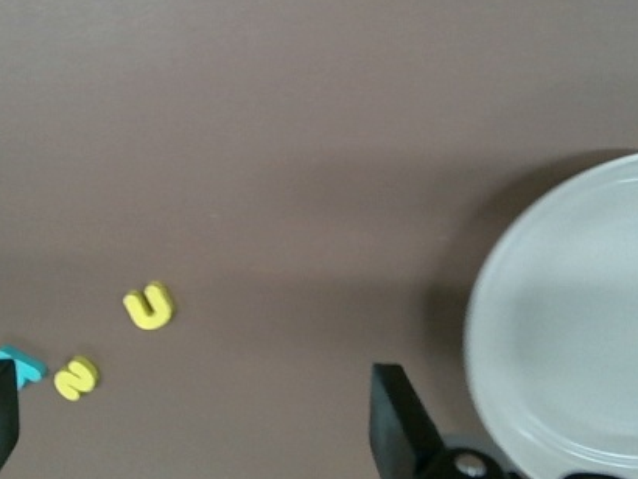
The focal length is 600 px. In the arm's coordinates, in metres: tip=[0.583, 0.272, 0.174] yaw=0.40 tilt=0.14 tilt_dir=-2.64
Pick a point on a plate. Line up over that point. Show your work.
Plate: pixel (599, 335)
Spot straight below the gripper: (260, 223)
Error right in the image ≈ 0.183 m
Error up in the image ≈ -0.057 m
Image right, in the arm's axes = (cos(yaw), sin(yaw)) = (cos(0.40), sin(0.40)) = (0.921, 0.389)
Image up, in the arm's axes = (-sin(yaw), cos(yaw)) = (-0.389, 0.921)
Move = error right · image right + error up · image up = 0.183 · (0.921, 0.389) + (-0.057) · (-0.389, 0.921) = (0.191, 0.019) m
New position = tip + move = (0.583, 0.272) + (0.191, 0.019) = (0.774, 0.291) m
Distance to move = √(0.191² + 0.019²) = 0.192 m
Lined up to begin with (within 0.02 m)? 0.192 ≥ 0.02, so no
